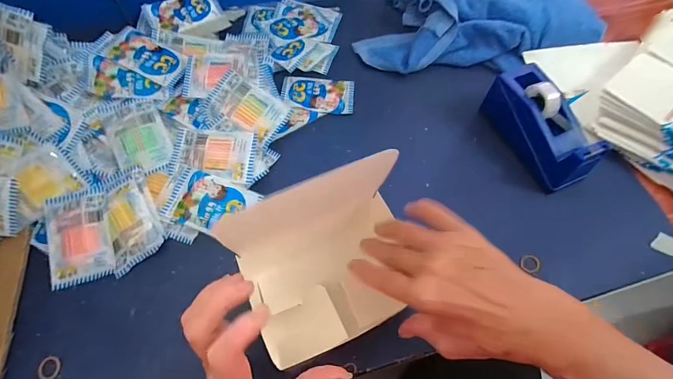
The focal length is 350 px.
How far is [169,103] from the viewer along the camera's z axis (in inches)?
18.34

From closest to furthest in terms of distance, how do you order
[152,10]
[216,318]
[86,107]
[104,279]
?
[216,318], [104,279], [86,107], [152,10]

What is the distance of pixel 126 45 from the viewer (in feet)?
1.547

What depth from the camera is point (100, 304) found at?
1.245 ft

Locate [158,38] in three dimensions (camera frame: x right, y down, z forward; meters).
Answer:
(-0.253, -0.215, 0.503)

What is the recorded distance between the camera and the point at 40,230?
0.407 m

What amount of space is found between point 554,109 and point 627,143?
0.410ft

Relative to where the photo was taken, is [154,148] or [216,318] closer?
[216,318]

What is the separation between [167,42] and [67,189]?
239 millimetres

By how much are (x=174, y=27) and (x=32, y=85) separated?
0.194 m

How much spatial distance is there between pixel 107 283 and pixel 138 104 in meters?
0.221

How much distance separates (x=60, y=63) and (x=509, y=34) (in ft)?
1.977

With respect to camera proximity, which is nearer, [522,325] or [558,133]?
[522,325]

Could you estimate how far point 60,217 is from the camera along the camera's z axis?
1.325 feet

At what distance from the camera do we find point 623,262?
16.26 inches

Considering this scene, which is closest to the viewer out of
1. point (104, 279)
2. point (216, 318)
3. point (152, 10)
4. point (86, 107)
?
point (216, 318)

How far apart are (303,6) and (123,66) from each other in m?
0.292

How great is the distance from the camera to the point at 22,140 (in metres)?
0.401

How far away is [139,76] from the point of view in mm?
463

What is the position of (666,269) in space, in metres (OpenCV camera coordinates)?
(0.368, 0.090, 0.396)

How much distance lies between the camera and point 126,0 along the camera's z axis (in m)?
0.536

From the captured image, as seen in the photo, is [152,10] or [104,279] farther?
[152,10]

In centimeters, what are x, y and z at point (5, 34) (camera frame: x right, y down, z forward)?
(-36.3, -17.0, 38.8)
